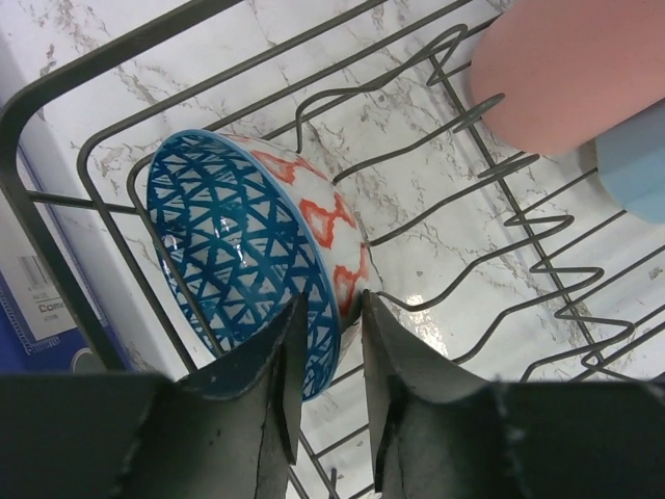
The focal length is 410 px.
Input: What distance separates the surface at (303, 449) from the camera? Answer in a sentence.
Output: Its depth is about 242mm.
Input: Quick one: depth of the surface at (342, 397)? Answer in a sentence.
Output: It's about 245mm away.
Input: If you measured from the camera, would the surface at (288, 176) or the surface at (162, 187) be closer? Answer in a sentence.
Output: That would be the surface at (288, 176).
Input: Compute the norm of the vector from the surface at (526, 307) to the surface at (342, 397). Tell me briefly.
Output: Approximately 128mm.
